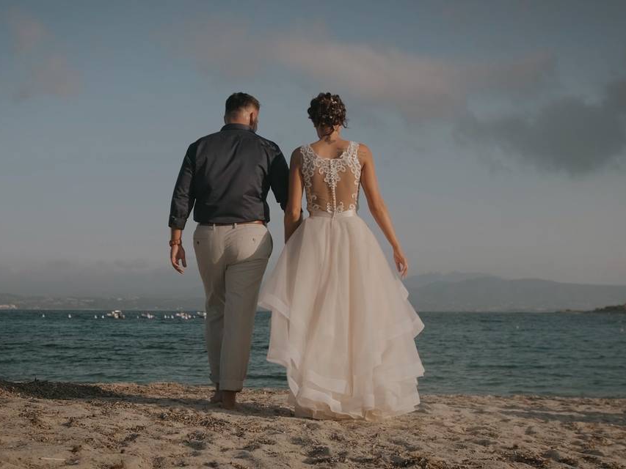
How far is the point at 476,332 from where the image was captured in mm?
42273

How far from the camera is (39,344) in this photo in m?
22.9

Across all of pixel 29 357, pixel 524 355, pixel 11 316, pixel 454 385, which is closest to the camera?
pixel 454 385

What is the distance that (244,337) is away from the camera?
5.17m

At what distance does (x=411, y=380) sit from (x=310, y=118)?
7.98ft

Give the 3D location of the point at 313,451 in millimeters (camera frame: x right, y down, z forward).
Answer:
(5, 1430, 3944)

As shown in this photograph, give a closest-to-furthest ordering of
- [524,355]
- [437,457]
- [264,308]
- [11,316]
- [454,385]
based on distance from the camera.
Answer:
1. [437,457]
2. [264,308]
3. [454,385]
4. [524,355]
5. [11,316]

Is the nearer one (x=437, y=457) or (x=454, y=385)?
(x=437, y=457)

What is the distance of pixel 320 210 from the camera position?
5.15 m

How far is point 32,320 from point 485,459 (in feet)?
180

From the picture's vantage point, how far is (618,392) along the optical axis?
13.6m

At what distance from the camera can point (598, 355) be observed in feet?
76.2

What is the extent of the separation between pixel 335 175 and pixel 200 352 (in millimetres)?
15812

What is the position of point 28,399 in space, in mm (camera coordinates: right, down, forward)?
(-2589, 1498, 5491)

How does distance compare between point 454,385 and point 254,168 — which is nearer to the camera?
point 254,168

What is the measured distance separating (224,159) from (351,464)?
9.21 ft

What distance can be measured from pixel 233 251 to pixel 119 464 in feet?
6.92

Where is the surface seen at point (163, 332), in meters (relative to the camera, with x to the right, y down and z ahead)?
(-8.82, 5.78, 35.44)

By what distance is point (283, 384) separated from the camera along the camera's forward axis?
12273 mm

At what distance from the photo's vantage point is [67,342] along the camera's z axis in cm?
2435

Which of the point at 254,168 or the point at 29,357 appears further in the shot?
the point at 29,357

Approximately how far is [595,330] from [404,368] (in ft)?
155

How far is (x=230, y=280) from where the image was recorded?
17.0 ft
